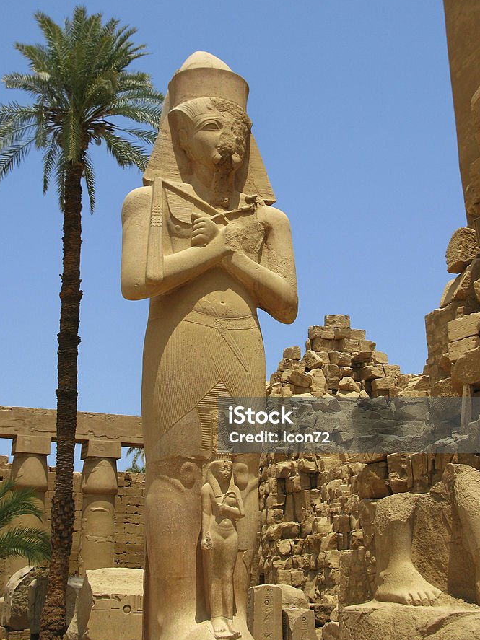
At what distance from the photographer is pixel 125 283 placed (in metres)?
4.13

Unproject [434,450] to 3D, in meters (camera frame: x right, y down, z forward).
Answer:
(1.32, 0.89, 5.52)

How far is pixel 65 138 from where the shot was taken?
12.7m

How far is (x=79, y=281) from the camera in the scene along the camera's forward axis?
1263 centimetres

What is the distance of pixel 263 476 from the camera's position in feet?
40.7

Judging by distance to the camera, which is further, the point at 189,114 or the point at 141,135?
the point at 141,135

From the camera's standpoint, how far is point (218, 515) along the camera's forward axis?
151 inches

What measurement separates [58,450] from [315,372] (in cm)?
422

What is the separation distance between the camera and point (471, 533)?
4275 millimetres

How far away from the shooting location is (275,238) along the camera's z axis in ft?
14.8

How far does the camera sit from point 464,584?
4447 mm

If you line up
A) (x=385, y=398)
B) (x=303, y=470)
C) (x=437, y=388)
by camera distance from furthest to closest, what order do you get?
1. (x=303, y=470)
2. (x=385, y=398)
3. (x=437, y=388)

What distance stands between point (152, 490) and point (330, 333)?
1004 centimetres

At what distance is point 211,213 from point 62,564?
8.79 meters

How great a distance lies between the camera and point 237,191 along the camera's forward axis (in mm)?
4555

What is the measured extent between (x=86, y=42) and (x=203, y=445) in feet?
36.4

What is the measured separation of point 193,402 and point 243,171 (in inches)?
56.7

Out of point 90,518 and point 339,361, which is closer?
point 339,361

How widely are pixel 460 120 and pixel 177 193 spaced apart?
162 inches

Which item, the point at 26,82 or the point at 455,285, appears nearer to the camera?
the point at 455,285

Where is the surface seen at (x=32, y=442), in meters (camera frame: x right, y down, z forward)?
(-4.24, 2.50, 16.57)

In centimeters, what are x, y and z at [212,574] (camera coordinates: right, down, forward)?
(-13, 118, 379)

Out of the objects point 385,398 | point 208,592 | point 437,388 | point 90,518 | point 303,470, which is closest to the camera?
point 208,592
